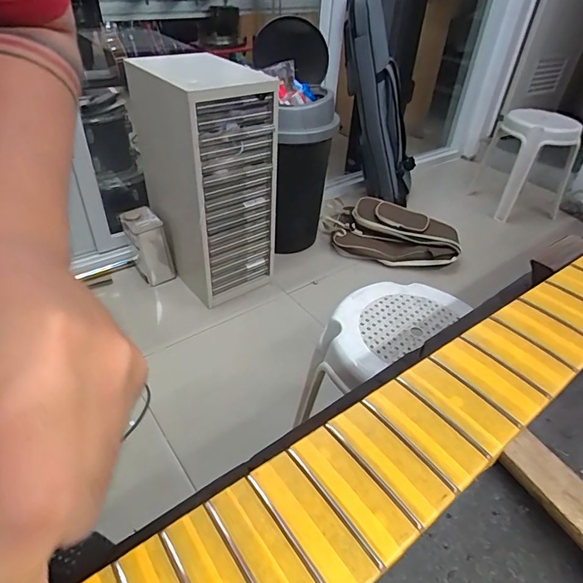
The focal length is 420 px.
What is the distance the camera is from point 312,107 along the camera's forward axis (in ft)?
4.662

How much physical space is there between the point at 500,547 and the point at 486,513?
0.016 metres

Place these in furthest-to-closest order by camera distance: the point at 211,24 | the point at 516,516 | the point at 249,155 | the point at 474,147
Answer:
the point at 474,147 > the point at 211,24 > the point at 249,155 > the point at 516,516

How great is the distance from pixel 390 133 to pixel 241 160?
0.884 metres

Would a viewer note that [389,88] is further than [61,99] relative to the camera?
Yes

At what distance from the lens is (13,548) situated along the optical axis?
99mm

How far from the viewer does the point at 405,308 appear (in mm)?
823

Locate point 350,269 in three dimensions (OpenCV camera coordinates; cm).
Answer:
(24.2, -8.8, 170.3)

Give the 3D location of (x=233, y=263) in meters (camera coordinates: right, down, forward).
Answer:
(-0.200, -0.095, 1.432)

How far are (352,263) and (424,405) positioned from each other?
5.131 ft

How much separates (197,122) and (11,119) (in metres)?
0.910

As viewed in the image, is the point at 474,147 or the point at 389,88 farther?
the point at 474,147

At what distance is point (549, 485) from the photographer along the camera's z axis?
20.1 centimetres

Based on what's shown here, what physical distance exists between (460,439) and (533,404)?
1.61 inches

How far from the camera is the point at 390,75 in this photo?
173.3 cm

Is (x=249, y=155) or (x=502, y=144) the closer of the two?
(x=249, y=155)

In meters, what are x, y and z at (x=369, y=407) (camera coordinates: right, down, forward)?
(0.033, 0.049, 0.178)

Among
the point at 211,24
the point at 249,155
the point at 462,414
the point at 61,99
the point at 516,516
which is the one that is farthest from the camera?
the point at 211,24

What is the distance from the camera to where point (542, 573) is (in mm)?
189

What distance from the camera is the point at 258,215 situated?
1.374 m

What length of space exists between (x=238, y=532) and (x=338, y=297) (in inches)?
56.21

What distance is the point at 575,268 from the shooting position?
0.841 feet

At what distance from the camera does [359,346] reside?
74.2 centimetres
